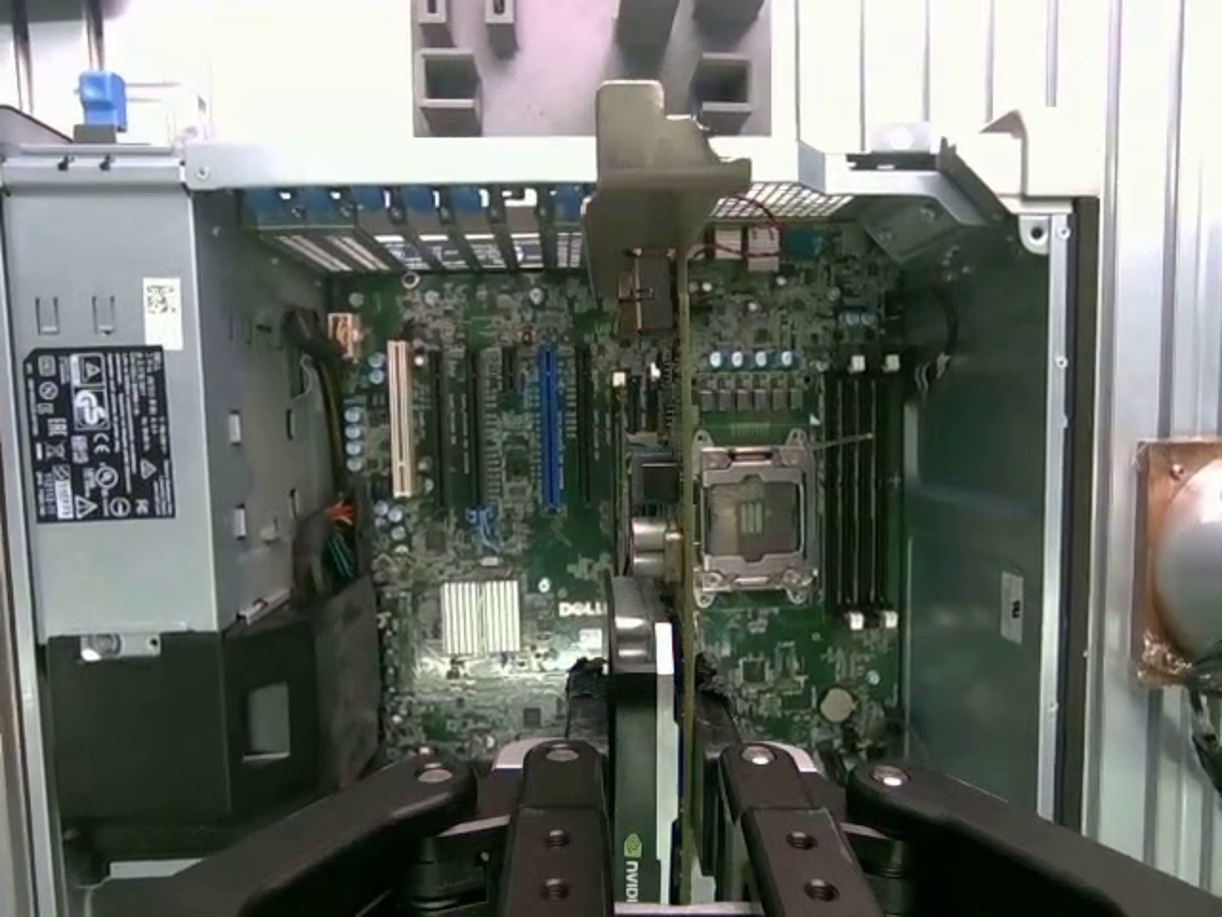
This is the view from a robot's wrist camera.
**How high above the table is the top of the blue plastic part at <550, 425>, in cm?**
~3.0 centimetres

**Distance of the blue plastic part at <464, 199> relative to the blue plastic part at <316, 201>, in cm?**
~6.1 centimetres

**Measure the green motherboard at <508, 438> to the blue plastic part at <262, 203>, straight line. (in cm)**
~17.6 centimetres

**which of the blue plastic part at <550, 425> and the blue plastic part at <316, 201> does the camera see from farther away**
the blue plastic part at <550, 425>

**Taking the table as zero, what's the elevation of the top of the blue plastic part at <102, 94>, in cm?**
~16.0 centimetres

